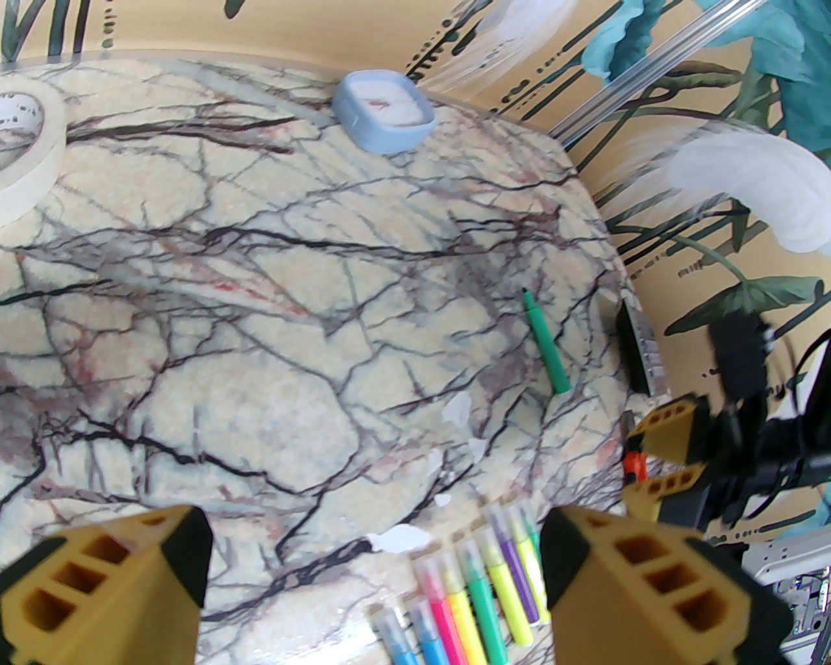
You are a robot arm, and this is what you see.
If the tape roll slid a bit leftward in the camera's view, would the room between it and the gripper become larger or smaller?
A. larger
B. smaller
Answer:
A. larger
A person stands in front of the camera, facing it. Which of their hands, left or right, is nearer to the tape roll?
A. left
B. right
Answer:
B. right
